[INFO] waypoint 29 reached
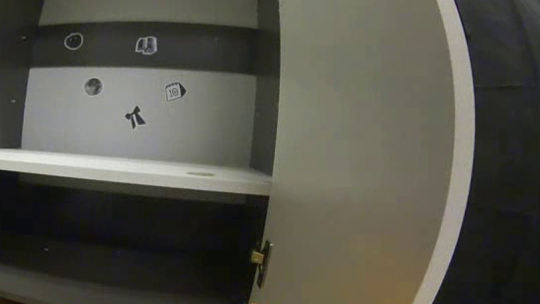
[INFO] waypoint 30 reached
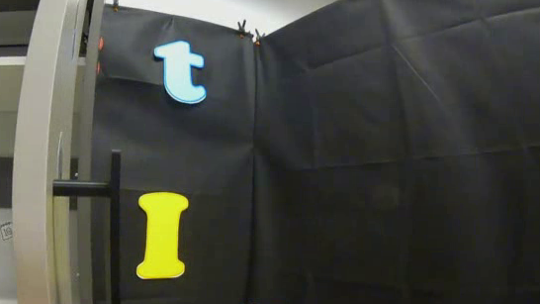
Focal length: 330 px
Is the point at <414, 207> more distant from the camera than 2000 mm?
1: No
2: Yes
1
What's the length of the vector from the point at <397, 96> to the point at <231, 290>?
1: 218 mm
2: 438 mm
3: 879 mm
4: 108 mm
3
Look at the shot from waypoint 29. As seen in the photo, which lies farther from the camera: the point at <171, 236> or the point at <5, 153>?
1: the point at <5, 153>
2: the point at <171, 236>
2
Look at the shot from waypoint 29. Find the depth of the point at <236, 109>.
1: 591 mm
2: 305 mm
1
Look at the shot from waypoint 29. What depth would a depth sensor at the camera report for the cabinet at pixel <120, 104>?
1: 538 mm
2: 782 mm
1
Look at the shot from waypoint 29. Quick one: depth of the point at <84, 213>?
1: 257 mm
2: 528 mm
2
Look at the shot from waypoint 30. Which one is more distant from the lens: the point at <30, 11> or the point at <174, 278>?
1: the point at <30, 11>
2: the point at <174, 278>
2
